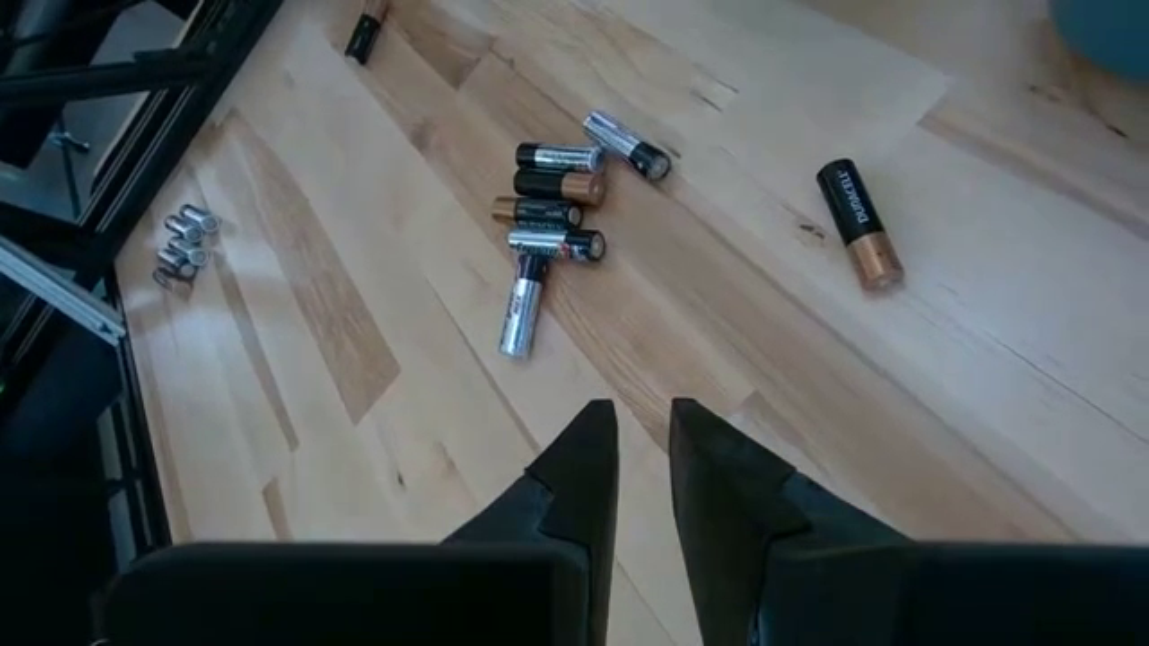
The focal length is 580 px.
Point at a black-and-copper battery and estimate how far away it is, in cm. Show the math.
Location: (875, 261)
Edge pixels: (831, 162), (886, 285)
Apparent size = sqrt((886 - 831)^2 + (285 - 162)^2) = 135 px
Real size ≈ 4.9 cm
Distance from the camera = focal length * real size / apparent size = 580 * 4.9 / 135 = 21.1 cm
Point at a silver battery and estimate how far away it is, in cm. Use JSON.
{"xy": [192, 214], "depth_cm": 48.7}
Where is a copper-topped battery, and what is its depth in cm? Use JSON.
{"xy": [580, 187], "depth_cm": 27.2}
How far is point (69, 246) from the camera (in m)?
0.555
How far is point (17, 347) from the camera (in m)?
0.614
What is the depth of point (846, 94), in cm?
22.8
